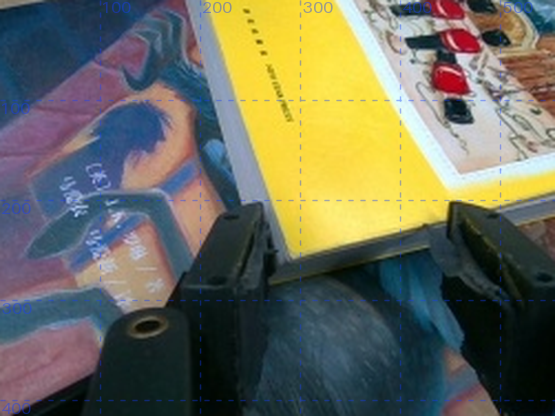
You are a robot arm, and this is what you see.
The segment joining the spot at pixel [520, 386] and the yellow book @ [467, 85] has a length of 8.8 centimeters.
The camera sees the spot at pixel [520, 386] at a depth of 6.7 centimeters.
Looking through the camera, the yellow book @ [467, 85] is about 13.0 centimeters away.
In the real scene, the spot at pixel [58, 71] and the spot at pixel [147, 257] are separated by 6.2 centimeters, point to point.
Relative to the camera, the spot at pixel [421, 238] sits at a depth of 10.8 centimeters.
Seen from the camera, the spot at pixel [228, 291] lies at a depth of 6.6 centimeters.
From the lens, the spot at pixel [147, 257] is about 11.0 centimeters away.
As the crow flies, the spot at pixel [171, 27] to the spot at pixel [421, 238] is 10.0 centimeters.
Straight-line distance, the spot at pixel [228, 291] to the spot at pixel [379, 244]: 4.6 centimeters.
